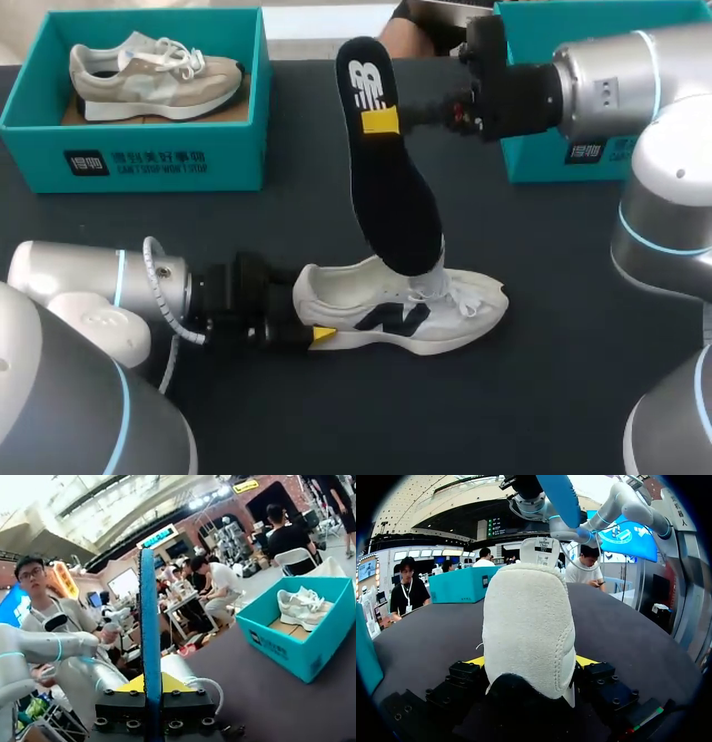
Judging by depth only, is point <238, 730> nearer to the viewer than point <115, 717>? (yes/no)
No.
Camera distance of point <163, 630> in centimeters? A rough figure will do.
275 cm.
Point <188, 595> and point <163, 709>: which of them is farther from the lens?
Point <188, 595>.
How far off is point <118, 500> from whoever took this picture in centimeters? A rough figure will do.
579 cm.
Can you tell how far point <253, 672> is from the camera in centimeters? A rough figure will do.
52 cm.
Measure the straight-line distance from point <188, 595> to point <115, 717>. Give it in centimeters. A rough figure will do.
262 cm.
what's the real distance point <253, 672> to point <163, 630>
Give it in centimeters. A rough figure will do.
228 cm.
